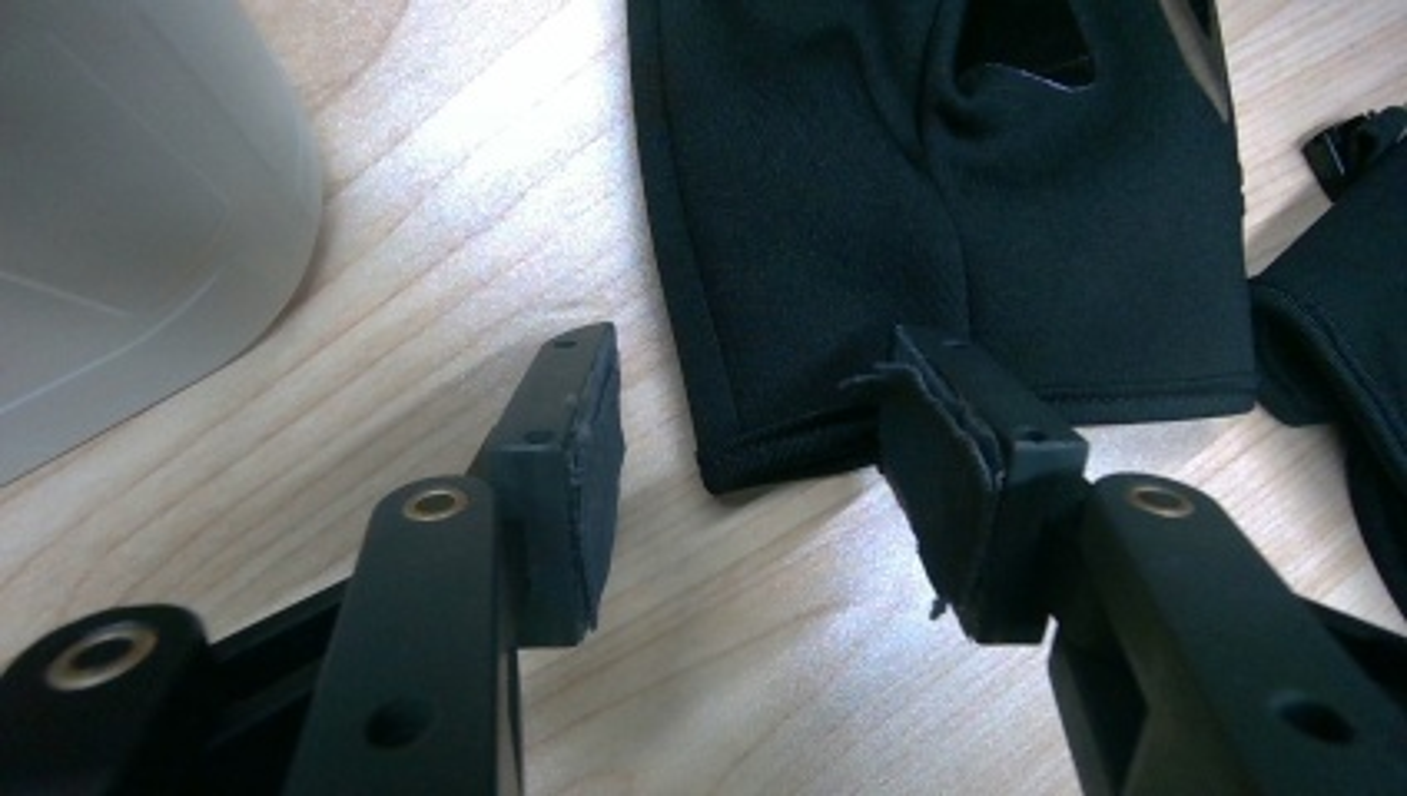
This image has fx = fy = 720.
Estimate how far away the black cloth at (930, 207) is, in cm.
11.0
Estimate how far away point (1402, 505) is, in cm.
12.0
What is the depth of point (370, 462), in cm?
10.3
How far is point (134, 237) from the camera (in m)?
0.067
